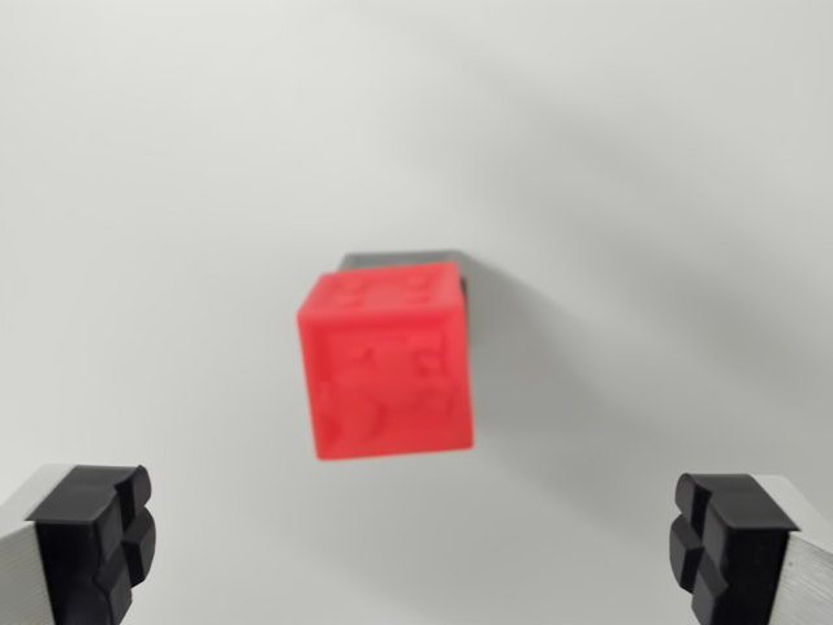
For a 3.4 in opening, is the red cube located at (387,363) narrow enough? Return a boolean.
true
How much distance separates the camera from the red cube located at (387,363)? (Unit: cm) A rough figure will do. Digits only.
21
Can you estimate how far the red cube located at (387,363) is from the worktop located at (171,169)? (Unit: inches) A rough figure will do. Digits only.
6
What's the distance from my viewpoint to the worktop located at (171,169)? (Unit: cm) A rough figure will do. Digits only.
30
